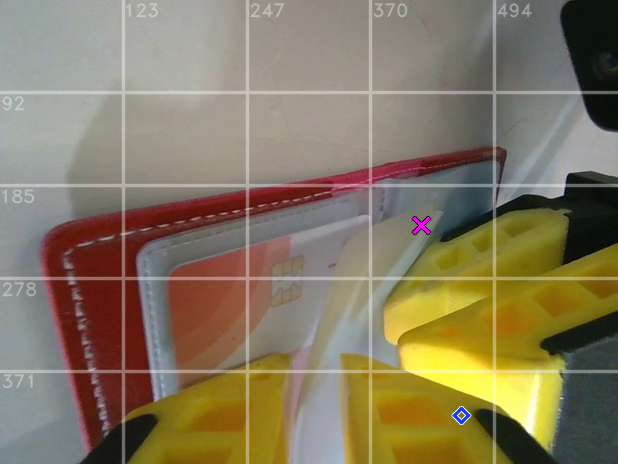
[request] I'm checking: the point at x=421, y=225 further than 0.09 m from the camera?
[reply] yes
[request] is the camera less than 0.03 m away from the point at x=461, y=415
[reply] no
